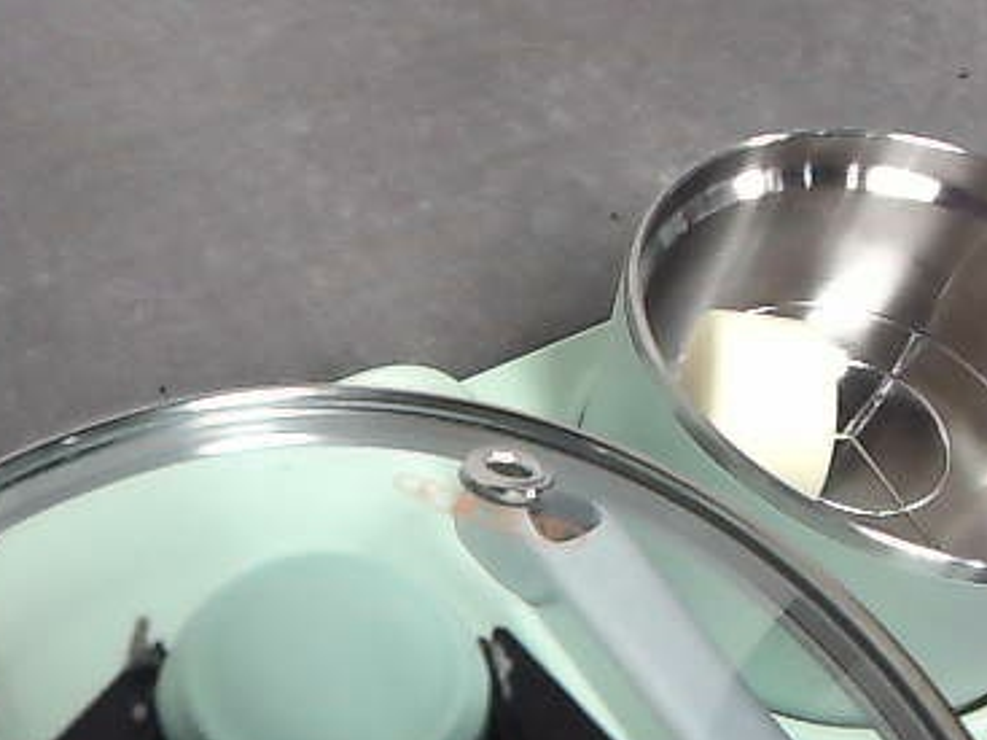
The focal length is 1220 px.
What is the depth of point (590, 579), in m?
0.189
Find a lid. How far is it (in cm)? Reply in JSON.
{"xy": [536, 531], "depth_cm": 19.0}
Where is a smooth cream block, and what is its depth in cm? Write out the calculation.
Pixel: (757, 372)
Endpoints: (692, 333), (836, 429)
Size in pixels = √((836 - 692)² + (429 - 333)²) = 173 px
Actual size ≈ 4.7 cm
Depth = focal length × actual size / size in pixels = 1220 × 4.7 / 173 = 33.1 cm
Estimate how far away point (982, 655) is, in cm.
32.1
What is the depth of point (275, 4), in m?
0.647
